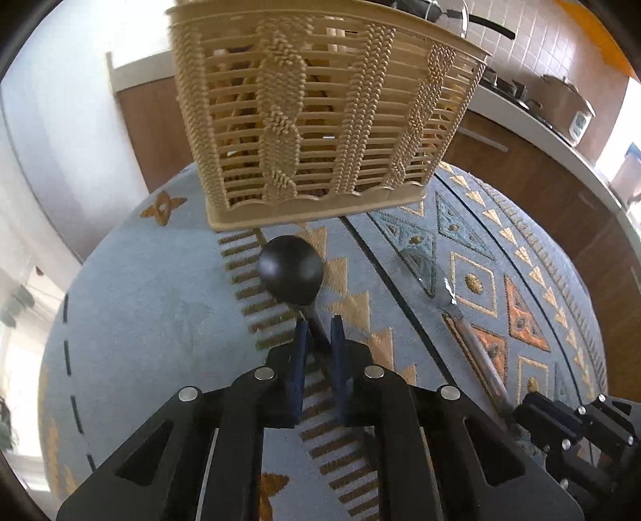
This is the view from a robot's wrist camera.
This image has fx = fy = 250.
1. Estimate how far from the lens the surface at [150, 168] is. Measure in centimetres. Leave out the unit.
41.8
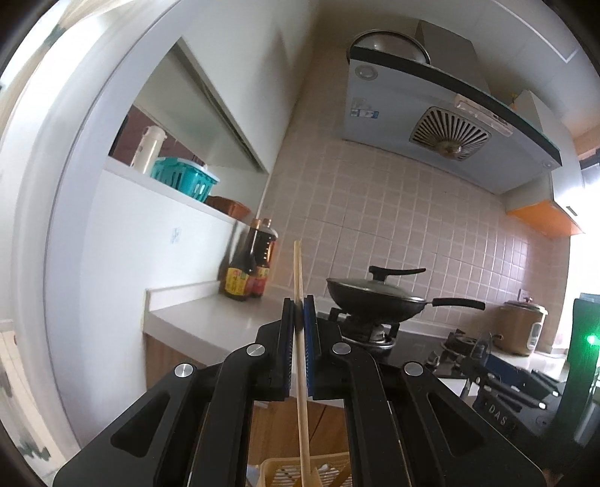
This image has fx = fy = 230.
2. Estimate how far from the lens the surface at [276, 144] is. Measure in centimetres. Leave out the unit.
92.1
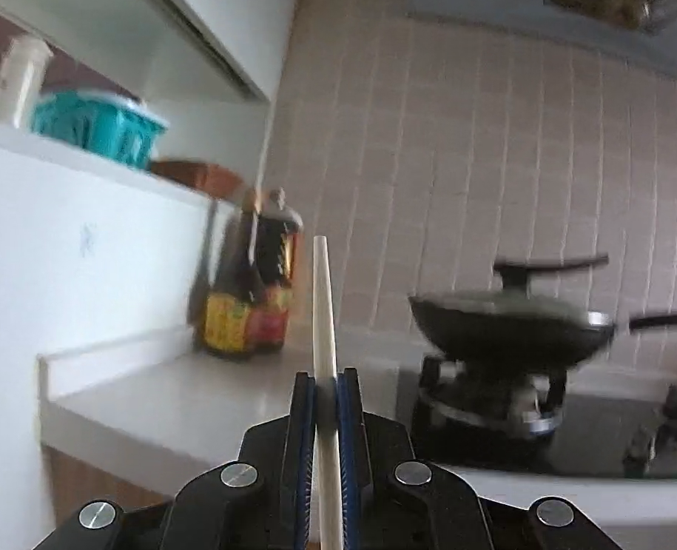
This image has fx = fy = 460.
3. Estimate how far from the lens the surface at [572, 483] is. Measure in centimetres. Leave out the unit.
37.4
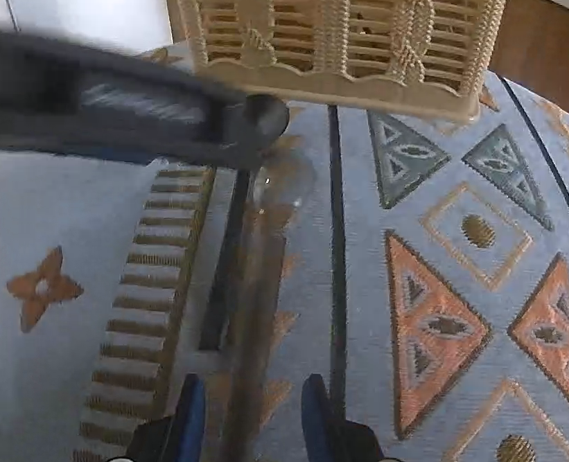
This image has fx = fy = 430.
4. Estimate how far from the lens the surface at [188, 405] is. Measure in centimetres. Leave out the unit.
9.6
